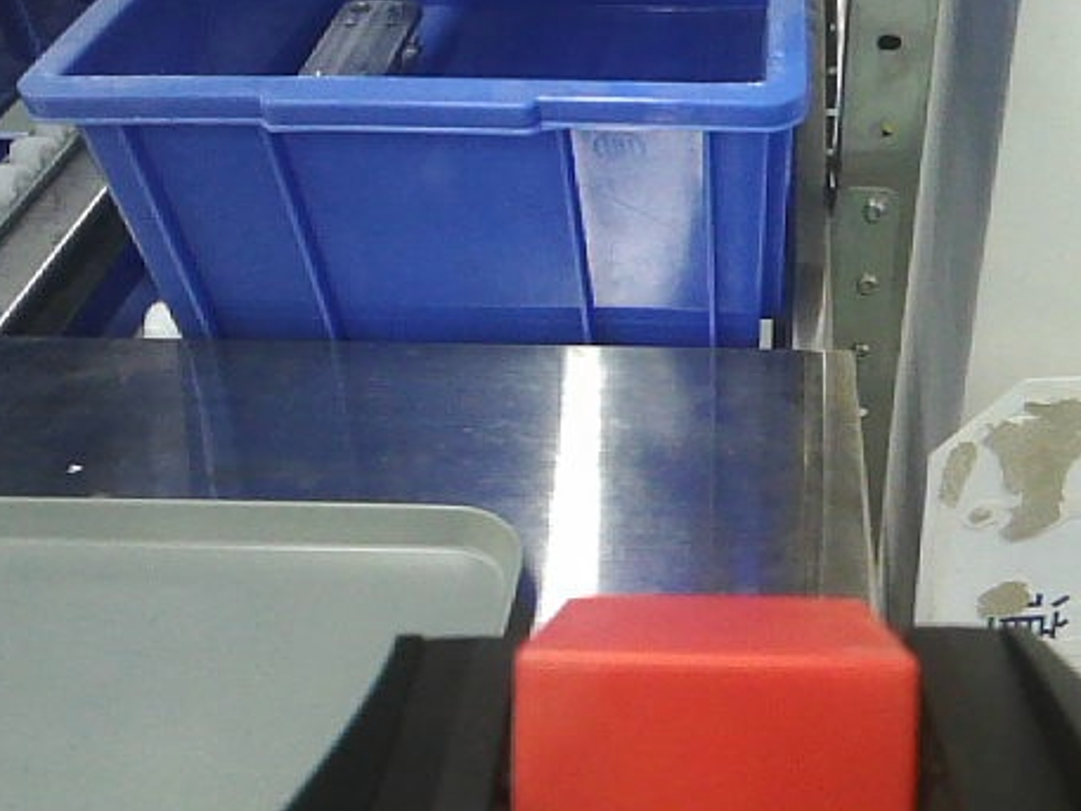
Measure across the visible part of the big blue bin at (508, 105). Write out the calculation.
Physical span: about 34.4 cm
Edges: (27, 105), (810, 105)
Span in the image = 810 - 27 = 783 px
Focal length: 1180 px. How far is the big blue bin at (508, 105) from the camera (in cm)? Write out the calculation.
Depth = focal length * physical span / span in the image = 1180 * 34.4 / 783 = 51.8 cm
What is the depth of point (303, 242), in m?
0.57
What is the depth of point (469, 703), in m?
0.10
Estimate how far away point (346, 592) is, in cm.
45.1
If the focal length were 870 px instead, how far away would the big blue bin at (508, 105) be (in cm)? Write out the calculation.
Depth = focal length * physical span / span in the image = 870 * 34.4 / 783 = 38.2 cm
